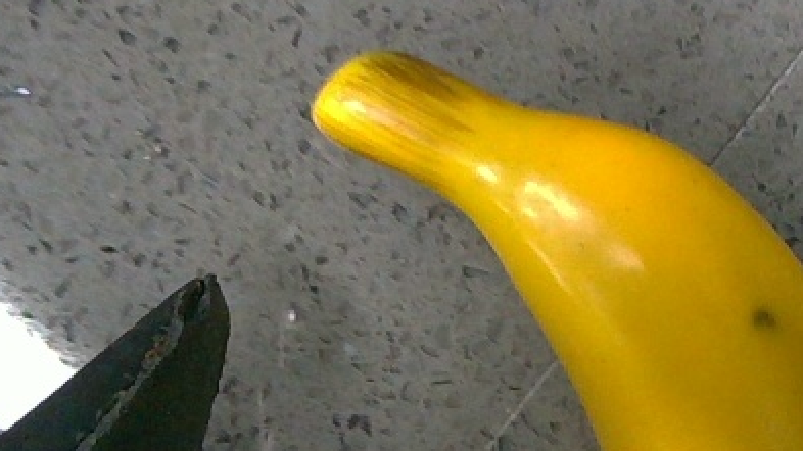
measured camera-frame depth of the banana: 4.2 inches
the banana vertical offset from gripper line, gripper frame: 0.4 inches down
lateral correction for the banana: 0.9 inches right
